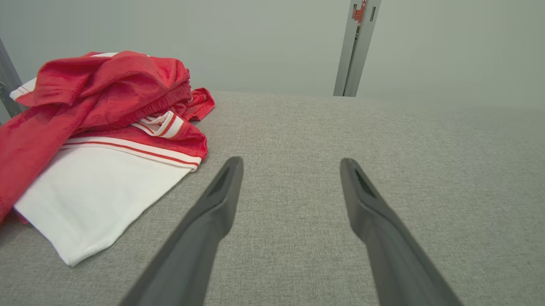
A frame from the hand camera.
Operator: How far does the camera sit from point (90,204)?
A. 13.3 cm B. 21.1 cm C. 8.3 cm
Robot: B
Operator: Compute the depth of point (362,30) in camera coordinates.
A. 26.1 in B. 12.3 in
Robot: A
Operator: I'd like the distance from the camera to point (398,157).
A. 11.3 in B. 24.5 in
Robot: A
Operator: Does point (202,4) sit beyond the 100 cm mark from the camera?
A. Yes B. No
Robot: B
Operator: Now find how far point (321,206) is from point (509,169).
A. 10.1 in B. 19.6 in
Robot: A
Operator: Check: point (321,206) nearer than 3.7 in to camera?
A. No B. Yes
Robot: A
